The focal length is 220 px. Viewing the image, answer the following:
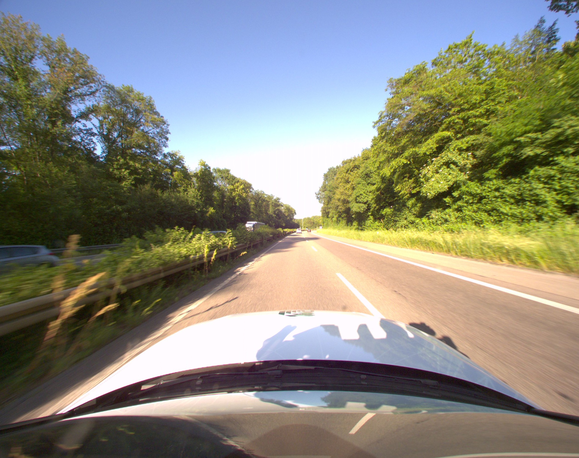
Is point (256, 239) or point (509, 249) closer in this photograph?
point (509, 249)

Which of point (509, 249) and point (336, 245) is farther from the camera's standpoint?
point (336, 245)

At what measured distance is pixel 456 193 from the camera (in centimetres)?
1634

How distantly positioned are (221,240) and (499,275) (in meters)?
10.3

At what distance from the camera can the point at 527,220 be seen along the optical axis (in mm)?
11555

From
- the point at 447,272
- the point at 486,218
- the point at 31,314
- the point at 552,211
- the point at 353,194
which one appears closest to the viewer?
the point at 31,314

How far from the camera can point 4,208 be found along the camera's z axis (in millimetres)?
15174

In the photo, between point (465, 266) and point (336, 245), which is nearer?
point (465, 266)

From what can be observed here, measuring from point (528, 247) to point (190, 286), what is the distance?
11192 mm

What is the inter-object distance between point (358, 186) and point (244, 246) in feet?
74.8

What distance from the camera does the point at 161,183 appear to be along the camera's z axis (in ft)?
162

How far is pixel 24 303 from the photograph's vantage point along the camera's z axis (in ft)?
8.03

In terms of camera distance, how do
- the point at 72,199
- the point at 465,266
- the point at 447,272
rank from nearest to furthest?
the point at 447,272 → the point at 465,266 → the point at 72,199

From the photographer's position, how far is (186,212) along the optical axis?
39.0 meters

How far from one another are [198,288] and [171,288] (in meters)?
0.81

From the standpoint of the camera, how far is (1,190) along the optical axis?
1541 centimetres

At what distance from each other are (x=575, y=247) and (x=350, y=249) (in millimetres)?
10502

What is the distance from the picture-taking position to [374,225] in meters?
32.4

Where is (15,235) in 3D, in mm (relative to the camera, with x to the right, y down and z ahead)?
(-19893, 522, 15482)

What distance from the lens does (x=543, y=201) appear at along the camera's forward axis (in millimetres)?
10840

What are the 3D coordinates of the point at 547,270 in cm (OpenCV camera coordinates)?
(821, 137, 700)

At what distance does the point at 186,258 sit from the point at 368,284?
16.7ft

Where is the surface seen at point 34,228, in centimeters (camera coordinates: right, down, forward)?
(-1989, 6, 1666)
